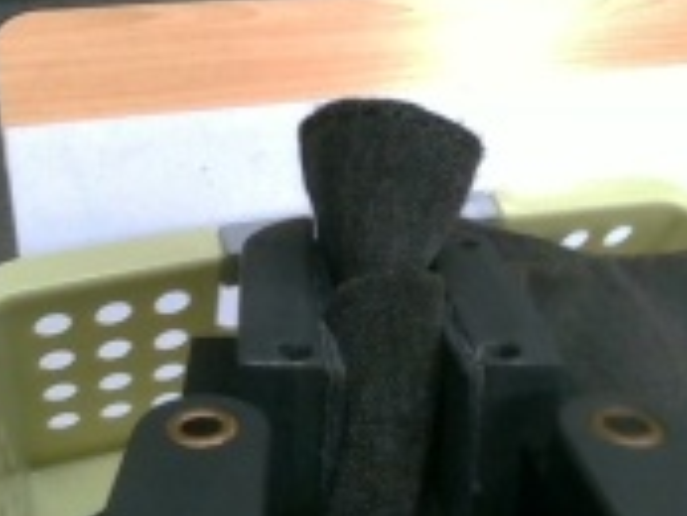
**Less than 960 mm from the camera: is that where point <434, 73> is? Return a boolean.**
true

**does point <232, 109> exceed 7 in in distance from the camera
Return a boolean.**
true

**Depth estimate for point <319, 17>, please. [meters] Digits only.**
0.44

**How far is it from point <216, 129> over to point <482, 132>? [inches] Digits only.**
5

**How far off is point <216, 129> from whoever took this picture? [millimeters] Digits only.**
351

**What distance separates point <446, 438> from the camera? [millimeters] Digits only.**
87

